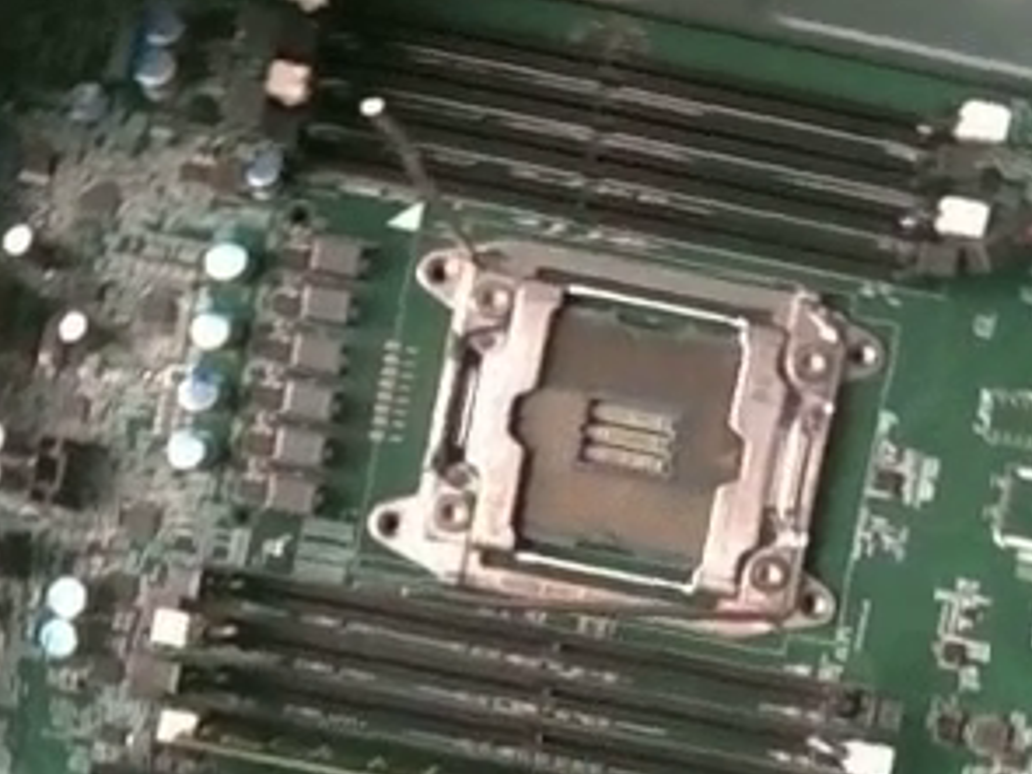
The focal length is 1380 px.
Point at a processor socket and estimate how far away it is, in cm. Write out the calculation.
Position in the image: (631, 415)
Edges: (438, 406), (820, 475)
Size in pixels = sqrt((820 - 438)^2 + (475 - 406)^2) = 388 px
True size ≈ 8.4 cm
Distance = focal length * true size / size in pixels = 1380 * 8.4 / 388 = 29.9 cm
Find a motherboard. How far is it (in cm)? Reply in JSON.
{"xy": [522, 478], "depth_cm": 30.1}
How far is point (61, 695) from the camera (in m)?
0.30
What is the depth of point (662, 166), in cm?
29.9
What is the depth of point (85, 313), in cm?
30.2
